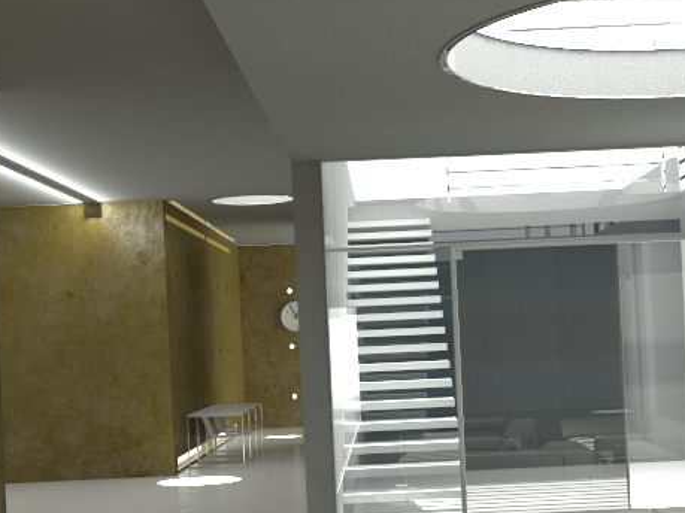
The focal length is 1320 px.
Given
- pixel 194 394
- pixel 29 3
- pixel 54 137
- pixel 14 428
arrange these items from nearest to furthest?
pixel 29 3
pixel 54 137
pixel 14 428
pixel 194 394

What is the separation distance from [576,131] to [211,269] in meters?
12.6

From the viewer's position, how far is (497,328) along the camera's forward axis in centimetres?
855

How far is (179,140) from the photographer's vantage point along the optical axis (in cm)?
1152

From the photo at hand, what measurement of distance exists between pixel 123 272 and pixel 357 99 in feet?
32.1

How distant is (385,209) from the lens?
28.4 feet

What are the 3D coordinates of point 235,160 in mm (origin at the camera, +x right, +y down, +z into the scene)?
(-1030, -922, 12856)

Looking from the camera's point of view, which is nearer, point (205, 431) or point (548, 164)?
point (548, 164)

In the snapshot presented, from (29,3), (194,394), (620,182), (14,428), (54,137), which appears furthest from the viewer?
(194,394)

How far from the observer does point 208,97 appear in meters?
9.59

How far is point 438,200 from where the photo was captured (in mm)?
8658

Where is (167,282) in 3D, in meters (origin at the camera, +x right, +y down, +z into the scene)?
(-2.09, 0.32, 15.99)

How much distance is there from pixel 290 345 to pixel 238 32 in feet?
61.9

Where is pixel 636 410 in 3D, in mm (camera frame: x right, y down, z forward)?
(1909, 1002, 8488)

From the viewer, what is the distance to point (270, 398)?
23.7m

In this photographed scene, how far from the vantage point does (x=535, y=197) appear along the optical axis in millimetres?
8642

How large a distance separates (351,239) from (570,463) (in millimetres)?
2040

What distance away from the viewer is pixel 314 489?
337 inches

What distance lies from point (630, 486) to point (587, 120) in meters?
2.52

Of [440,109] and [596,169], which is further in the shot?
[596,169]

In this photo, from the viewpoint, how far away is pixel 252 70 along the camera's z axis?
19.0ft

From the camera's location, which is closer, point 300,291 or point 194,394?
point 300,291

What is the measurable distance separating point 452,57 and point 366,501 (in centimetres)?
362
